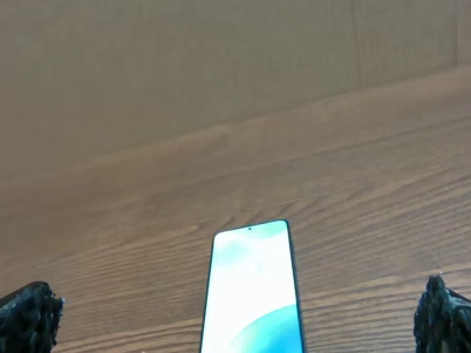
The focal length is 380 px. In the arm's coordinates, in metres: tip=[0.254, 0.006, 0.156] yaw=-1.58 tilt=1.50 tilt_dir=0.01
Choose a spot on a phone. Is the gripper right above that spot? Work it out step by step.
Phone: pixel (253, 347)
Going straight down, the gripper lands: below the image
Offset right in the image ≈ -0.030 m
Offset up in the image ≈ 0.097 m
Image right, in the arm's axes = (cos(yaw), sin(yaw)) = (cos(-1.58), sin(-1.58)) = (-0.009, -1.000)
Image up, in the arm's axes = (-sin(yaw), cos(yaw)) = (1.000, -0.009)
Move = offset right * image right + offset up * image up = -0.030 * (-0.009, -1.000) + 0.097 * (1.000, -0.009) = (0.097, 0.029) m
New position = tip + move = (0.254, 0.006) + (0.097, 0.029) = (0.351, 0.035) m
Length of the move = sqrt(0.097^2 + 0.029^2) = 0.101 m
Lined up (within 0.02 m)? 0.101 >= 0.02, so no
